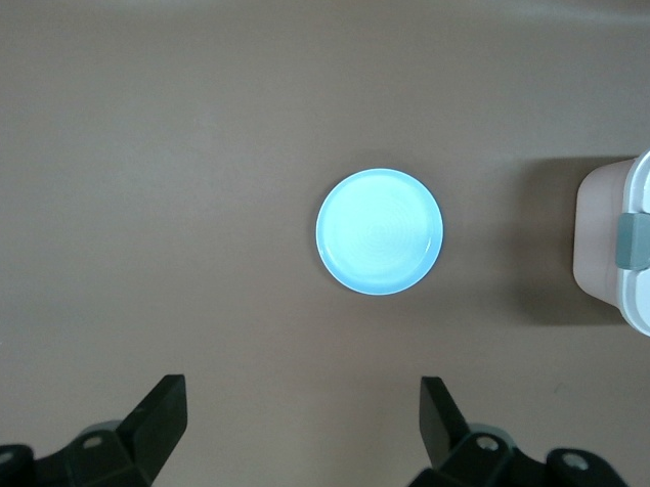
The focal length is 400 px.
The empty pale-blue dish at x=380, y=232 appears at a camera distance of 59 cm.
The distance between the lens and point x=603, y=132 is 58 cm.
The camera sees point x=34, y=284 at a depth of 61 cm.
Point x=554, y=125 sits 58 cm from the camera.
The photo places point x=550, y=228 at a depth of 60 cm.
